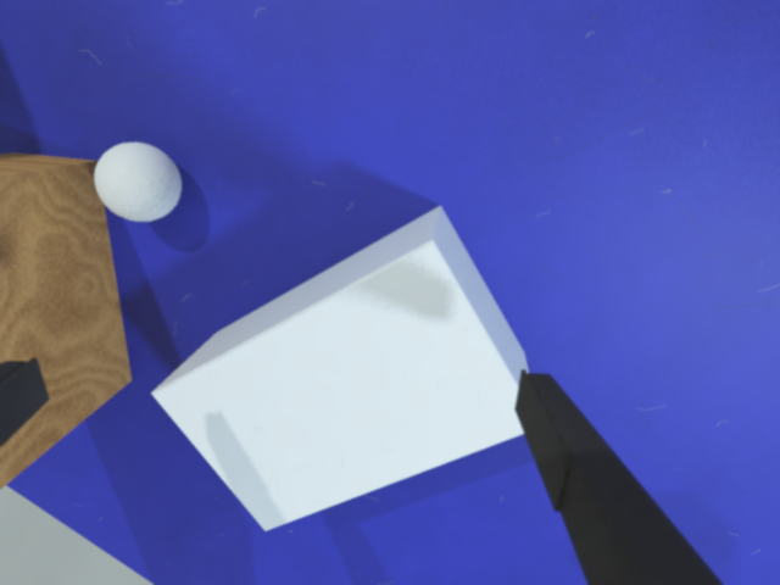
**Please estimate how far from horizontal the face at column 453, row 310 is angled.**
0 deg

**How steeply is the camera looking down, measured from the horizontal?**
67 deg

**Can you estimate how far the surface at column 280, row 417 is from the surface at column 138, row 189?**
0.08 m

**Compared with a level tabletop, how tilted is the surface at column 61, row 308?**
90 deg

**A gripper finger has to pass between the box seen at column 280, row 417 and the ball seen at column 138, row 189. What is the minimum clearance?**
0.05 m

